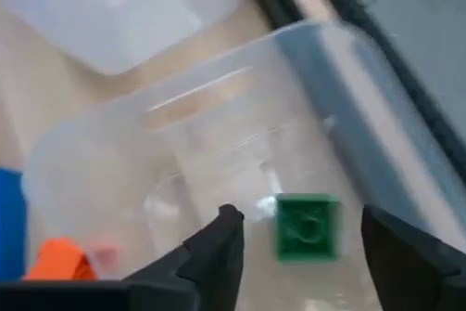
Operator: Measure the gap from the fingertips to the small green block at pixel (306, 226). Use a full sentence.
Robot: The straight-line distance between the gripper tips and the small green block at pixel (306, 226) is 4.9 cm.
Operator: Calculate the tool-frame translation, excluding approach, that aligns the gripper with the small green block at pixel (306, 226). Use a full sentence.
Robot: To line the gripper up with the small green block at pixel (306, 226) in its own frame, it should move 0.7 cm to the right and 2.7 cm down.
